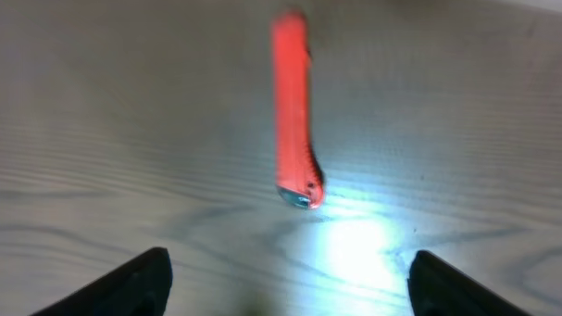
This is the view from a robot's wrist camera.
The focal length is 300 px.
Prompt: Give me the depth of the surface at x=10, y=295. Measure in cm.
Response: 38.4 centimeters.

Prompt: Which is nearer to us in this shot, the surface at x=481, y=70 or the surface at x=196, y=162?
Response: The surface at x=481, y=70.

Prompt: Compared with the surface at x=219, y=243, is the surface at x=231, y=16 farther from the camera?
Response: No.

Prompt: Depth to the surface at x=178, y=116, please. Measure in cm.
Response: 26.3 centimeters.

Prompt: Checking: how far is the surface at x=349, y=305 from my camera right now? Measure in cm.
Response: 28.3 centimeters.

Prompt: How far would I have to move to get from the surface at x=178, y=116 to the surface at x=10, y=295 in a straight line? Measure in cm.
Response: 34.8 centimeters.

